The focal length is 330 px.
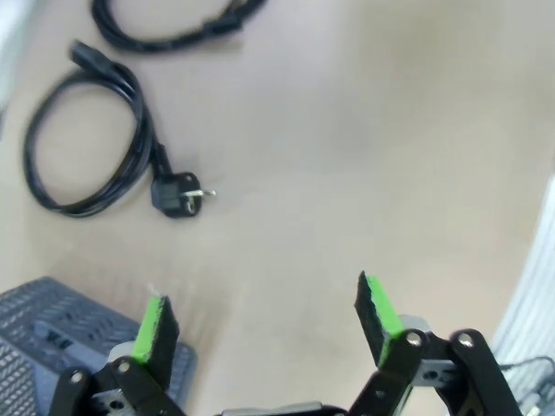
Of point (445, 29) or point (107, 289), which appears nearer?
point (445, 29)

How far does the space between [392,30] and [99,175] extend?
0.996 ft

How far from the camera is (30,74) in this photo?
0.271 m

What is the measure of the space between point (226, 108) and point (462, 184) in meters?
0.224

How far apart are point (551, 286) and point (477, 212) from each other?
359mm

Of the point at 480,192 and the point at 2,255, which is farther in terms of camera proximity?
the point at 2,255

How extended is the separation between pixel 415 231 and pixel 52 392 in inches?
19.27

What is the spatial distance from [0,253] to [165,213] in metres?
0.249

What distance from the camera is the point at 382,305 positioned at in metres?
0.119

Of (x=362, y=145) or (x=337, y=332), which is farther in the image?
(x=337, y=332)

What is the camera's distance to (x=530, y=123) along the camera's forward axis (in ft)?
0.882

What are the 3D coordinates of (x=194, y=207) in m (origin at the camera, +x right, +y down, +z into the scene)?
(-0.068, -0.001, 0.269)

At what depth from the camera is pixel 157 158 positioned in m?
0.273

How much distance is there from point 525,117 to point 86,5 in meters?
0.466

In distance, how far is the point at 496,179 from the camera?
27.8 cm

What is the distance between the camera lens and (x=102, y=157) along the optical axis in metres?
0.283

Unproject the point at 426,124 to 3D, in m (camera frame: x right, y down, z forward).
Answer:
(0.133, -0.074, 0.273)

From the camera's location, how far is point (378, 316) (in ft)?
0.370

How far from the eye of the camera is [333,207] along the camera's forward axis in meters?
0.285

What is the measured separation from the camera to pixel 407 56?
265 mm

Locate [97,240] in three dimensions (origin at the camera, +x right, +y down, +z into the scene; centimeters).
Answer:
(-17.6, 3.1, 29.5)
